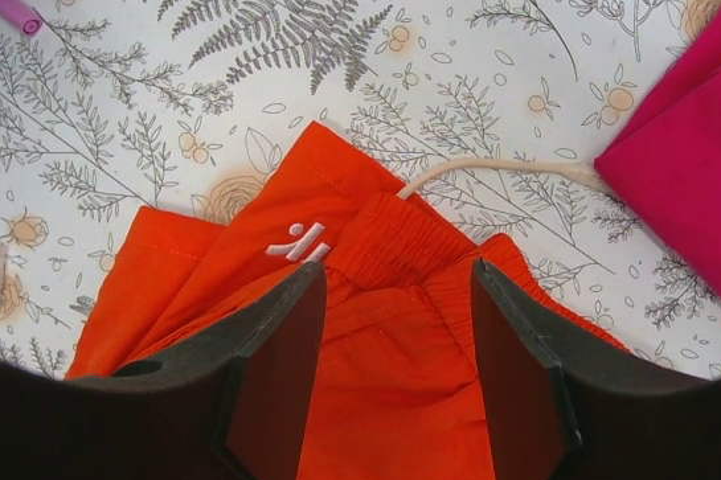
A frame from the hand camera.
Question: Suppose you stand behind the camera facing the same way. Which shoulder, left or right, is the magenta cloth @ (716, 160) closer to?
Answer: right

Question: If the magenta cloth @ (716, 160) were pushed directly away from the centre of the photo, which way would it move in the image, left or right?
Answer: right

